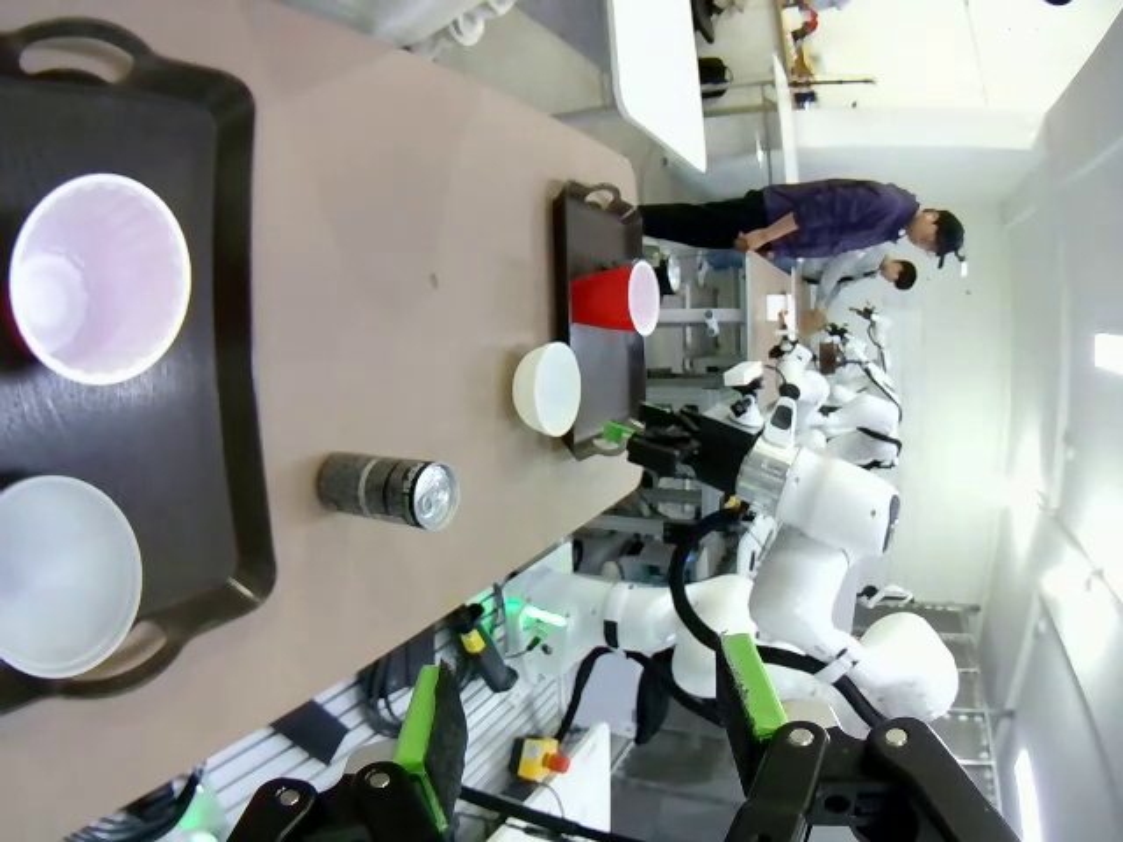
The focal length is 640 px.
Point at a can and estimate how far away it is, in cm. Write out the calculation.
Position in the image: (386, 488)
Endpoints: (381, 520), (392, 458)
Apparent size = √((392 - 381)² + (520 - 458)²) = 63 px
Actual size ≈ 5.3 cm
Distance from the camera = focal length · actual size / apparent size = 640 · 5.3 / 63 = 53.8 cm
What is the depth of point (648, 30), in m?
1.370
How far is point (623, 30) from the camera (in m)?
1.228
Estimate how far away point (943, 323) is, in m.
4.564
